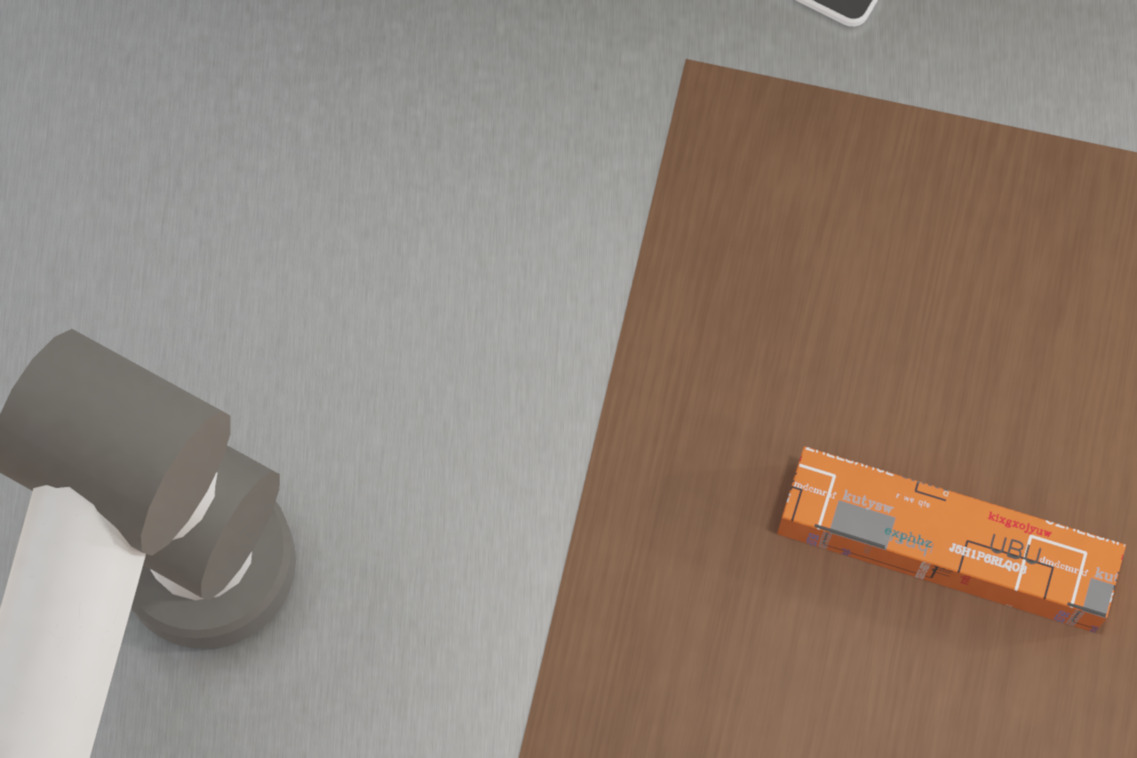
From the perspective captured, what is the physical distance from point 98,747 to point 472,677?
224 mm

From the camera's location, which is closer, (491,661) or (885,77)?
(491,661)

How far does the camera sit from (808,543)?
1502 millimetres

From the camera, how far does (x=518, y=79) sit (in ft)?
5.275

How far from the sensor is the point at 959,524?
1469 millimetres

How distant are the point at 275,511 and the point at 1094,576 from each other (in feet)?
1.588

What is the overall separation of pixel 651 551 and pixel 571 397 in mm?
110

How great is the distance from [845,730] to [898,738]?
0.103 ft

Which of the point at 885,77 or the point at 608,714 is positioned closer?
the point at 608,714

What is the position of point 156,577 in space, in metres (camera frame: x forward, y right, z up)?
(1.451, -0.240, -0.116)

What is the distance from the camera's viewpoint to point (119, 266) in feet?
5.134

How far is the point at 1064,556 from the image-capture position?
146.2 cm

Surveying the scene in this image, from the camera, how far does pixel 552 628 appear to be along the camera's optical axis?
1.486 metres

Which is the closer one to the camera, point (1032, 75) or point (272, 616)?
point (272, 616)

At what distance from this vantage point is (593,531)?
4.941ft

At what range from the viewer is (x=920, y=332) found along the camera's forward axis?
1548mm

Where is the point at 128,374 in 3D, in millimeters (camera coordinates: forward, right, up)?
(1208, -214, 2)
